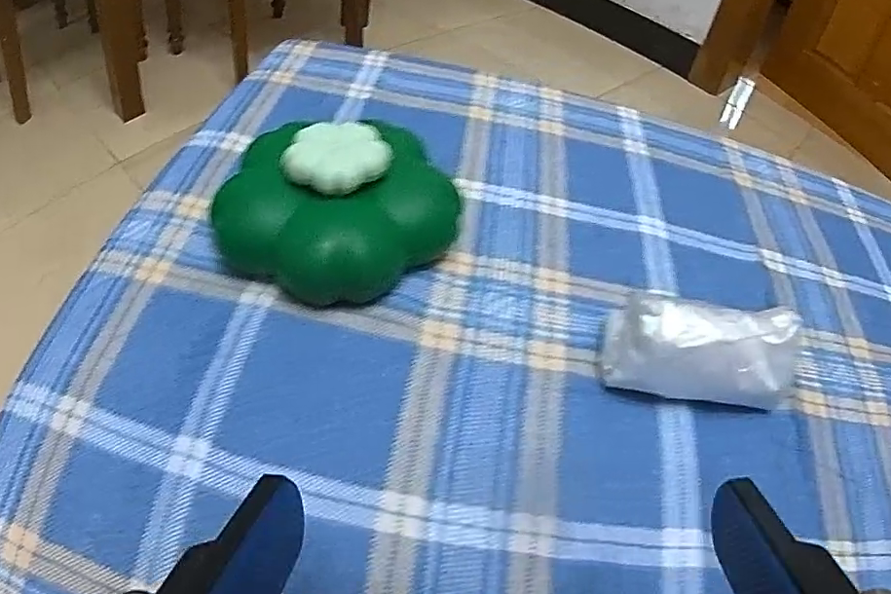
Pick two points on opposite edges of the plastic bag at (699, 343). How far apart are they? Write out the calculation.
True span ≈ 3.3 cm
Opposite edges: (693, 400), (704, 304)
Apparent span = √((704 − 693)² + (400 − 304)²) = 97 px
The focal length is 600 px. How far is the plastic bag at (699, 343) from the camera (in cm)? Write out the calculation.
Distance = focal length × true span / apparent span = 600 × 3.3 / 97 = 20.4 cm
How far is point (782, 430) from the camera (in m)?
0.208
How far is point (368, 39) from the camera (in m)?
1.478
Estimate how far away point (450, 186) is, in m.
0.224
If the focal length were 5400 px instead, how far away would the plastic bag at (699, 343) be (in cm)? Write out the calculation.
Distance = focal length × true span / apparent span = 5400 × 3.3 / 97 = 183.7 cm
